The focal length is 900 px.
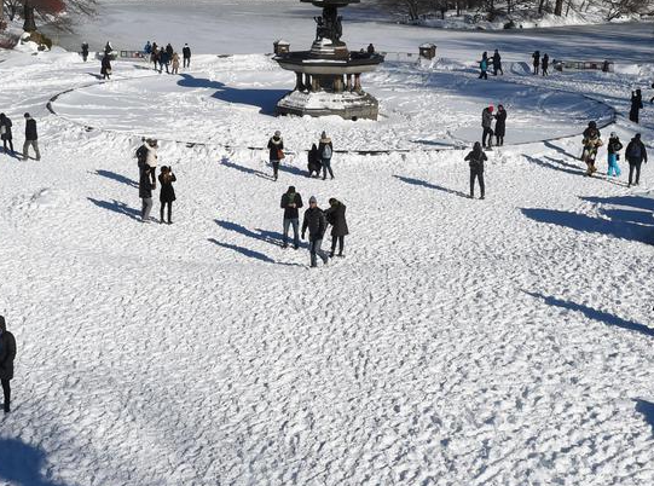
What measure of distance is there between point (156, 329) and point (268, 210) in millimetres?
6109

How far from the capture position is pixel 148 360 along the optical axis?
10579 mm

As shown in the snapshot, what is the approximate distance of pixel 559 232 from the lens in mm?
16438

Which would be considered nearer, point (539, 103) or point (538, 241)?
point (538, 241)

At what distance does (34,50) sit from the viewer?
3829cm

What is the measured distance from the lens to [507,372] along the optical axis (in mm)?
10619

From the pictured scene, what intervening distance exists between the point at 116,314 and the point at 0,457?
3.67 meters

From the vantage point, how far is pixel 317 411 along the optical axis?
9.57 metres

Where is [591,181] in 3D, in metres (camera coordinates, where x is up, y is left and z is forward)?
(1.34, -5.61, 20.11)

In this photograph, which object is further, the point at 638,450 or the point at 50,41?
the point at 50,41

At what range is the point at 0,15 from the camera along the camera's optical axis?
42.7 m

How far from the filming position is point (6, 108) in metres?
26.4

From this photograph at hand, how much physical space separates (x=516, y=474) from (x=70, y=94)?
23.7 metres

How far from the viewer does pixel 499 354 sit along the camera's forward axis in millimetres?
11100

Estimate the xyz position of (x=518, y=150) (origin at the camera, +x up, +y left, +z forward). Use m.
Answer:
(2.23, -4.50, 22.06)

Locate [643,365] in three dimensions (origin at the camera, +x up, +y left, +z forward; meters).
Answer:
(-1.37, -3.57, 10.93)

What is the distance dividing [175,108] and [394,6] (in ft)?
141

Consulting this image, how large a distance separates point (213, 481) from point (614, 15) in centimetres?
6823

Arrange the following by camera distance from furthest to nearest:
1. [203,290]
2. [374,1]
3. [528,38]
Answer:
[374,1]
[528,38]
[203,290]

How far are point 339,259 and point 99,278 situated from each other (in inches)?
151

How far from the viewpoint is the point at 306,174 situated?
19.9m

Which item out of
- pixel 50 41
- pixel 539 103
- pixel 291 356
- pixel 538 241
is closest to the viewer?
pixel 291 356

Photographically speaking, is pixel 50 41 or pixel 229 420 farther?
pixel 50 41
